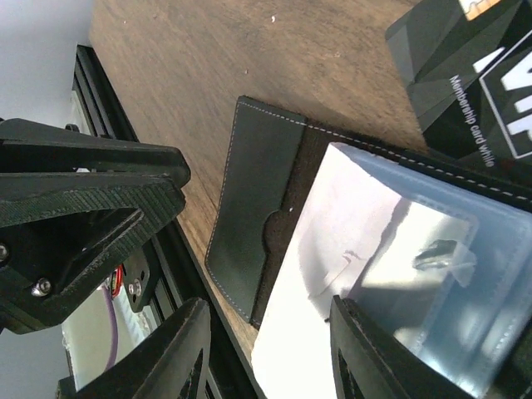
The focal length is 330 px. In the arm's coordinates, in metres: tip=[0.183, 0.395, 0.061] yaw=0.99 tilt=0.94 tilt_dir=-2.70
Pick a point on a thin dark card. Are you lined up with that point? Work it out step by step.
Thin dark card: pixel (462, 51)
Spot straight below the gripper: (311, 303)
Gap right in the image ≈ 0.037 m
Gap up in the image ≈ 0.078 m
Image right, in the arm's axes = (cos(yaw), sin(yaw)) = (cos(0.99), sin(0.99)) = (0.549, 0.836)
Image up, in the arm's axes = (-sin(yaw), cos(yaw)) = (-0.836, 0.549)
Move = gap right · image right + gap up · image up = 0.037 · (0.549, 0.836) + 0.078 · (-0.836, 0.549) = (-0.045, 0.074) m
Target = tip + move = (0.183, 0.395) + (-0.045, 0.074) = (0.138, 0.469) m
Length of the move = √((-0.045)² + 0.074²) = 0.087 m
Lined up (within 0.02 m)? 0.087 ≥ 0.02, so no
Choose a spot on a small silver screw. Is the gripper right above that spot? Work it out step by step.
Small silver screw: pixel (43, 287)
Spot straight below the gripper: (311, 303)
Gap right in the image ≈ -0.076 m
Gap up in the image ≈ 0.001 m
Image right, in the arm's axes = (cos(yaw), sin(yaw)) = (cos(0.99), sin(0.99)) = (0.549, 0.836)
Image up, in the arm's axes = (-sin(yaw), cos(yaw)) = (-0.836, 0.549)
Move = gap right · image right + gap up · image up = -0.076 · (0.549, 0.836) + 0.001 · (-0.836, 0.549) = (-0.043, -0.063) m
Target = tip + move = (0.183, 0.395) + (-0.043, -0.063) = (0.140, 0.332) m
Length of the move = √((-0.043)² + (-0.063)²) = 0.076 m
Lined up (within 0.02 m)? 0.076 ≥ 0.02, so no
